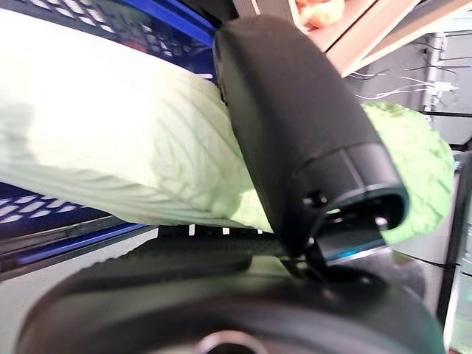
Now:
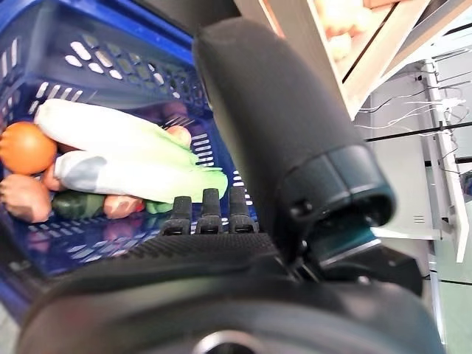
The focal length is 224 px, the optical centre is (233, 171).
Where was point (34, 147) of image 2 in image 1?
out of view
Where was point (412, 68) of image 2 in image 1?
[422, 38]
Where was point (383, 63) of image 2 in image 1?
[364, 49]
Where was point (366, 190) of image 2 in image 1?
on the gripper
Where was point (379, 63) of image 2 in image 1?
[360, 47]
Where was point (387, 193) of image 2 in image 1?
on the gripper
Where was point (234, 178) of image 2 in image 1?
hidden
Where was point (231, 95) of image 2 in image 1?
on the gripper
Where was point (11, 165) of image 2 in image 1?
out of view
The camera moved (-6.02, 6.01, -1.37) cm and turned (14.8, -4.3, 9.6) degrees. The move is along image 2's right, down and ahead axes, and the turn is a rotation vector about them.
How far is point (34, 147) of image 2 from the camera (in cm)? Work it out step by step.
In image 1: out of view, so can't triangulate
Depth ≈ 35.1 cm
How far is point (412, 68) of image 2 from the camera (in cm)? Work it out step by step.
In image 1: (422, 38)
Lens distortion: small
Corrected for the turn = (422, 38) rotated by (-14.8, 4.3, -9.6) degrees = (407, 74)
Disparity in y = 74 − 68 = 6 px, too small to triangulate
Depth ≈ 207.1 cm
